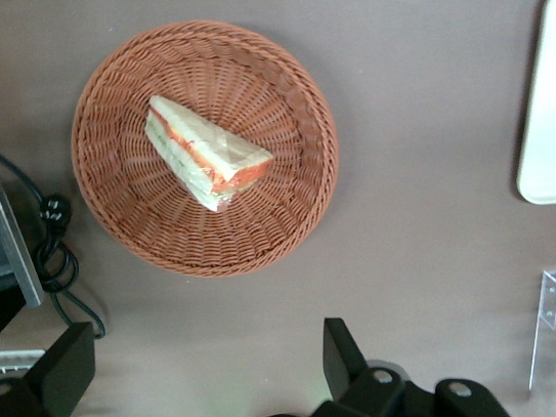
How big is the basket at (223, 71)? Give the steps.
Real size: about 28.8 cm
Opposite edges: (73, 149), (337, 149)
Size in pixels = 337 - 73 = 264 px
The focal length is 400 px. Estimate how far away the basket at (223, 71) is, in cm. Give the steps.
Distance = focal length * real size / size in pixels = 400 * 28.8 / 264 = 43.6 cm
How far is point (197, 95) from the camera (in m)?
0.454
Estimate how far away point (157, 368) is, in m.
0.590
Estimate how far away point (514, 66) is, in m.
0.455
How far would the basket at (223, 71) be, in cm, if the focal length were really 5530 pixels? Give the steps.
Distance = focal length * real size / size in pixels = 5530 * 28.8 / 264 = 603.3 cm
